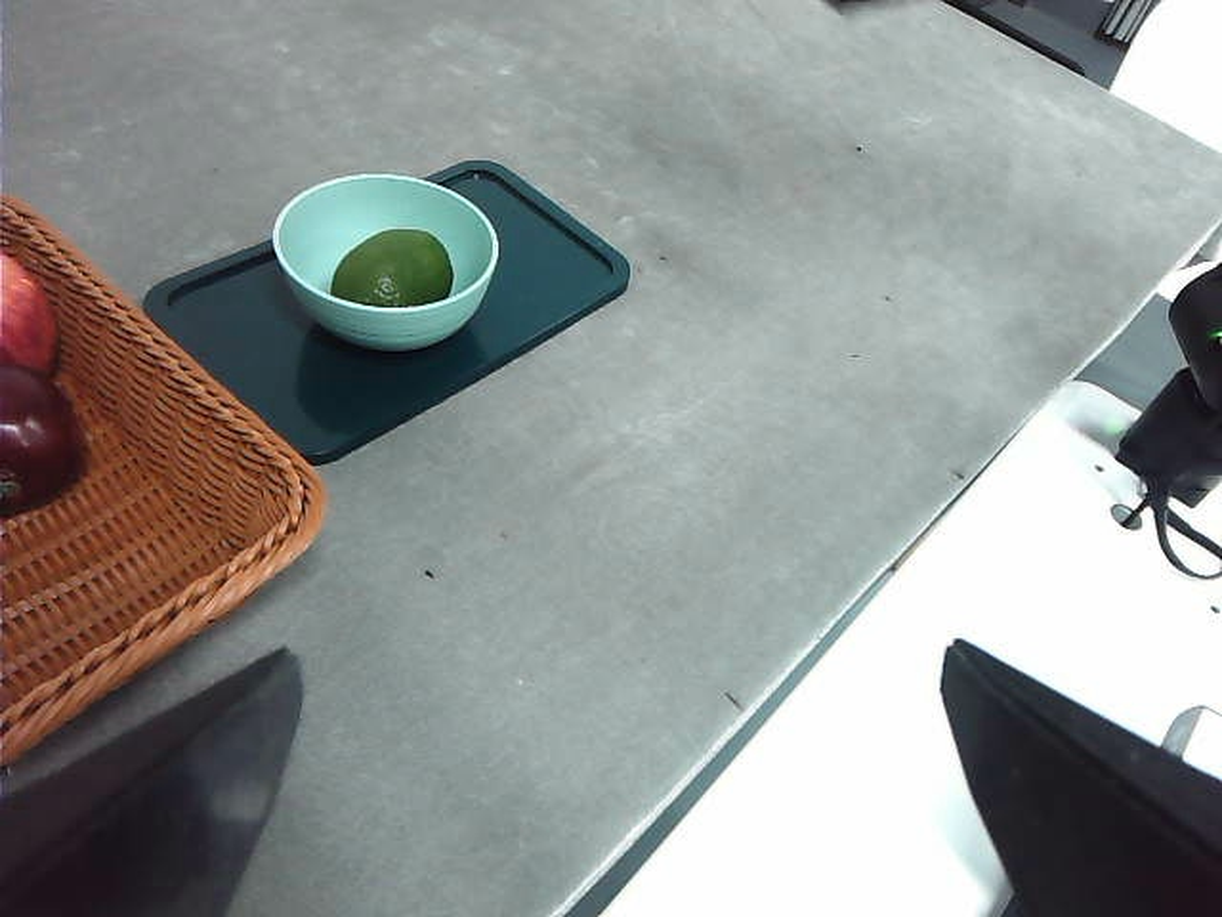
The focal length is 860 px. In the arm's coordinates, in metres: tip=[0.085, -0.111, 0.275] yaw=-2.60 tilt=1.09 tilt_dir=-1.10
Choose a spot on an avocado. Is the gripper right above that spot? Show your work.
Avocado: pixel (392, 268)
Where the gripper would land: below the picture
Offset right in the picture ~ -0.107 m
Offset up in the picture ~ 0.348 m
Picture right, in the arm's axes = (cos(yaw), sin(yaw)) = (cos(-2.60), sin(-2.60)) = (-0.857, -0.516)
Picture up, in the arm's axes = (-sin(yaw), cos(yaw)) = (0.516, -0.857)
Move = offset right * picture right + offset up * picture up = -0.107 * (-0.857, -0.516) + 0.348 * (0.516, -0.857) = (0.271, -0.243) m
New position = tip + move = (0.085, -0.111) + (0.271, -0.243) = (0.356, -0.354) m
Length of the move = sqrt(0.271**2 + (-0.243)**2) = 0.364 m
Lined up (within 0.02 m)? 0.364 >= 0.02, so no
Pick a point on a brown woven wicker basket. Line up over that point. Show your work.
Brown woven wicker basket: pixel (174, 516)
Where the gripper would land: below the picture
Offset right in the picture ~ -0.182 m
Offset up in the picture ~ 0.194 m
Picture right, in the arm's axes = (cos(yaw), sin(yaw)) = (cos(-2.60), sin(-2.60)) = (-0.857, -0.516)
Picture up, in the arm's axes = (-sin(yaw), cos(yaw)) = (0.516, -0.857)
Move = offset right * picture right + offset up * picture up = -0.182 * (-0.857, -0.516) + 0.194 * (0.516, -0.857) = (0.256, -0.072) m
New position = tip + move = (0.085, -0.111) + (0.256, -0.072) = (0.341, -0.183) m
Length of the move = sqrt(0.256**2 + (-0.072)**2) = 0.266 m
Already lined up (within 0.02 m)? 0.266 >= 0.02, so no
